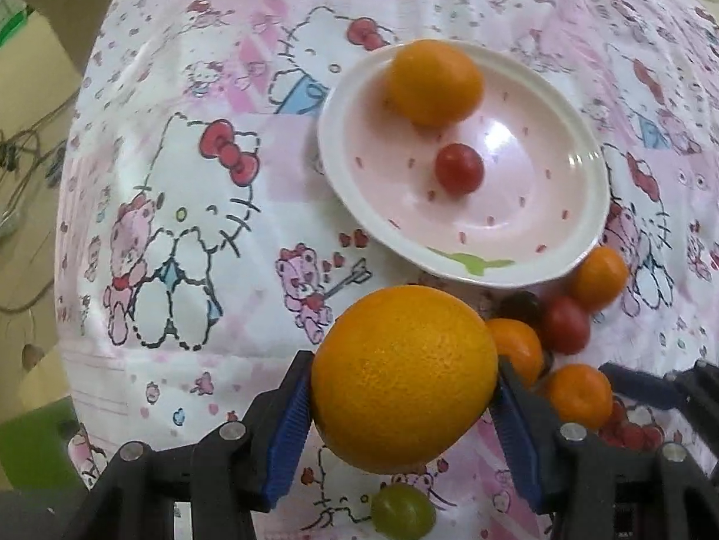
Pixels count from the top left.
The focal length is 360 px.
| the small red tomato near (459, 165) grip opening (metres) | 0.03 |
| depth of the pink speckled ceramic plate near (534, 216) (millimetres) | 233 |
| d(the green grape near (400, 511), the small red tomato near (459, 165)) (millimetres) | 190 |
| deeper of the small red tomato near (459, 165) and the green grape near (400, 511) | small red tomato |
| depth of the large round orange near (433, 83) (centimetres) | 20 |
